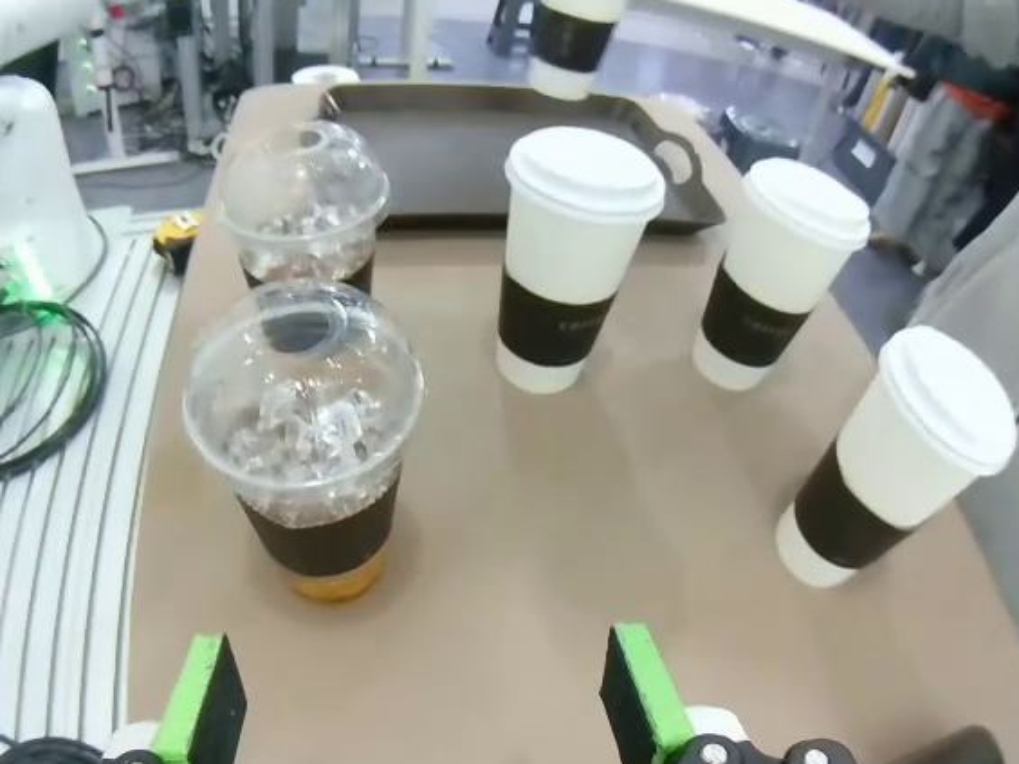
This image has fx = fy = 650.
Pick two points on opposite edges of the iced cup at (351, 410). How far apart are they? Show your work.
True size ≈ 8.0 cm
Endpoints: (235, 491), (417, 365)
Size in pixels = sqrt((417 - 235)^2 + (491 - 365)^2) = 221 px
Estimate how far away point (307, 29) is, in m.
2.110
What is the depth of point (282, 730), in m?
0.292
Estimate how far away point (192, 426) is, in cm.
21.2
